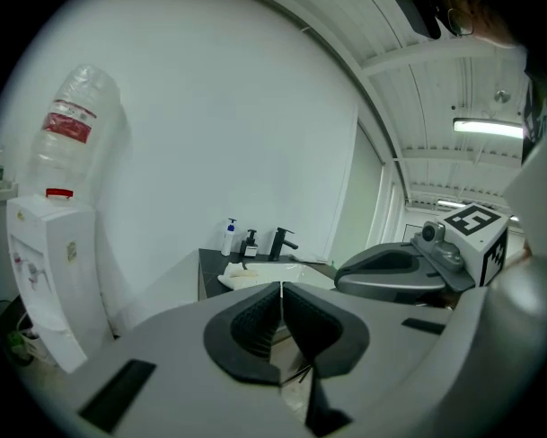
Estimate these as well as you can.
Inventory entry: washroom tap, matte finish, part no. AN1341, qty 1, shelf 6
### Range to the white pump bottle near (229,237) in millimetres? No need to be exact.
583 mm

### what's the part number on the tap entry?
The part number for the tap is AN1341.

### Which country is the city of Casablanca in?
Morocco

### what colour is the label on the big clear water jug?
The label on the water jug is red.

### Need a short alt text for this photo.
Gripper facing a washbasin, water dispenser at left

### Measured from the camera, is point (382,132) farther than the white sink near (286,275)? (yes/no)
yes

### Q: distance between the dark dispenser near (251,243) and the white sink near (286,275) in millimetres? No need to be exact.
276 mm

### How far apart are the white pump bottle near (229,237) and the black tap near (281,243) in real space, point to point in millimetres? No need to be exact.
285 mm

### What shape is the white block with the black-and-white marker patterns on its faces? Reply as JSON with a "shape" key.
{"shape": "cube"}

